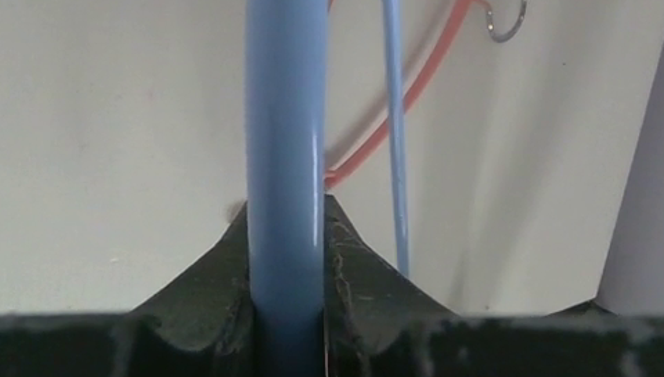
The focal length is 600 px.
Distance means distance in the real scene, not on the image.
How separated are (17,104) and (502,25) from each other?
36.3 cm

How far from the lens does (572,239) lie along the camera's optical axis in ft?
2.174

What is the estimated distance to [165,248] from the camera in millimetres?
364

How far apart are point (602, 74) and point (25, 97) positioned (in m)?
0.522

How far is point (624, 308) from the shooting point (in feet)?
2.571

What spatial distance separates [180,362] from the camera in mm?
46

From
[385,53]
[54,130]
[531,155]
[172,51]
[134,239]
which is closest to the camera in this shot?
[54,130]

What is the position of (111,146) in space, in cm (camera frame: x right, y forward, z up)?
(-12.1, 31.9, 2.3)

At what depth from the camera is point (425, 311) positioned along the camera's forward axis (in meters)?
0.081

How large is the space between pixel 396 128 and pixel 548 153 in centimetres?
20.8

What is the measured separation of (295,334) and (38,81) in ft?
0.831

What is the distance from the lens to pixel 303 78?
80 millimetres

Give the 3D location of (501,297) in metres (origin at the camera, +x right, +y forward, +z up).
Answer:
(0.169, 0.618, -0.107)

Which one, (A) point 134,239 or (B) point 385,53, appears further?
(B) point 385,53

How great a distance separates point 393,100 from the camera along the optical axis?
0.433 meters

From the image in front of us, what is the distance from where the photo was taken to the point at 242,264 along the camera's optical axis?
97 mm

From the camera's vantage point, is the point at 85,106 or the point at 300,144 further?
the point at 85,106

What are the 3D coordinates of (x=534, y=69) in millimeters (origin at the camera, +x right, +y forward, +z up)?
(176, 521, 104)

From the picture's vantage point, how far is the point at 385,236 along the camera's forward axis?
0.481m

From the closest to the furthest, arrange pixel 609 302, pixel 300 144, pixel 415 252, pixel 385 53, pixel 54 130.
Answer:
pixel 300 144, pixel 54 130, pixel 385 53, pixel 415 252, pixel 609 302

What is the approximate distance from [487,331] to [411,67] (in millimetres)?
412

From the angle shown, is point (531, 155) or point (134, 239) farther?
point (531, 155)

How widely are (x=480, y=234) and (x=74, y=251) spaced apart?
0.362 m
